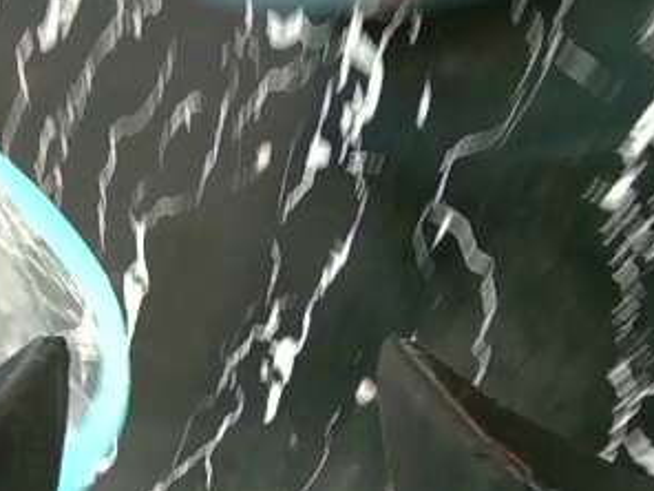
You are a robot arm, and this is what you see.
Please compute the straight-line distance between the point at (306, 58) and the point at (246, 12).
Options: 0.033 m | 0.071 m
0.033 m
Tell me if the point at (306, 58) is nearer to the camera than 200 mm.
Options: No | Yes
No
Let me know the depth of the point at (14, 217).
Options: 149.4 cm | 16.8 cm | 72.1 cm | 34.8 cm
34.8 cm
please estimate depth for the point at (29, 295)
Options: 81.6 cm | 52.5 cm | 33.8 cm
33.8 cm
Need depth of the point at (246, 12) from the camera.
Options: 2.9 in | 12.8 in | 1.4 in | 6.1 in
12.8 in
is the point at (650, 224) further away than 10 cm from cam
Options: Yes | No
Yes
